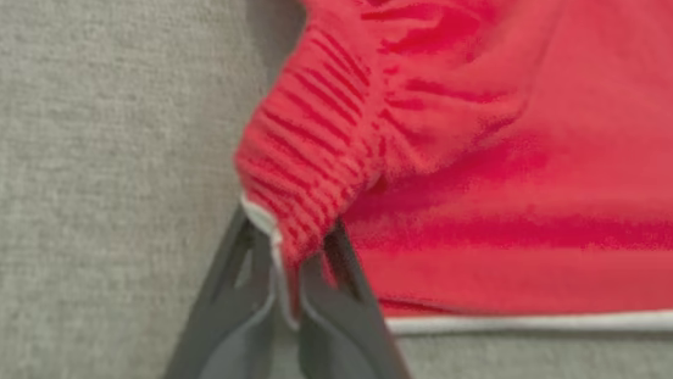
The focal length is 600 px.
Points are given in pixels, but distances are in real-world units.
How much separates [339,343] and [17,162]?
65 millimetres

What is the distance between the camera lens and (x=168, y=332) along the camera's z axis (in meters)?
0.092

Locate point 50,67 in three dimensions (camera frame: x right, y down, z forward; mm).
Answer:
(-57, -25, 113)

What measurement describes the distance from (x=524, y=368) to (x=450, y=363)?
16 mm

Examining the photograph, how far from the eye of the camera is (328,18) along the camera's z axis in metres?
0.120

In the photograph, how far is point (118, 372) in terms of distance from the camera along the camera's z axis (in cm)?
8.6

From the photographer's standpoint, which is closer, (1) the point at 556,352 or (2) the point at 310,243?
(2) the point at 310,243

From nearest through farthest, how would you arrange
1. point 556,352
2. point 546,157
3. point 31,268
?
point 31,268
point 556,352
point 546,157

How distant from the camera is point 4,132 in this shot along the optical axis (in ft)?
0.329

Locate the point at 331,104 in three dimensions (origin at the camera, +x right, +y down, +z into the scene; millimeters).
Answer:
(-1, -16, 108)

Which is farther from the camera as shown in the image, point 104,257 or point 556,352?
point 556,352

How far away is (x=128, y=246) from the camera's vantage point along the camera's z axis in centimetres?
9.7

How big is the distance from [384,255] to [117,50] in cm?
7.0

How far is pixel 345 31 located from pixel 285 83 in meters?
0.024

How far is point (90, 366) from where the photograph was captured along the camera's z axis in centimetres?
8.4

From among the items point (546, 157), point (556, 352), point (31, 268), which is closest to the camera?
point (31, 268)

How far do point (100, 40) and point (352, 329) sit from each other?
85 mm

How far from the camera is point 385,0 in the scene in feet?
0.487

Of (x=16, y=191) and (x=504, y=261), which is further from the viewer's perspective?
(x=504, y=261)

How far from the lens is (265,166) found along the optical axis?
0.097 m

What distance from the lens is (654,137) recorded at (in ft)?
0.554

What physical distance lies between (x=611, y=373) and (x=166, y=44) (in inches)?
4.50

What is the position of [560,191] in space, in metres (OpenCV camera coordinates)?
(0.050, 0.000, 0.140)
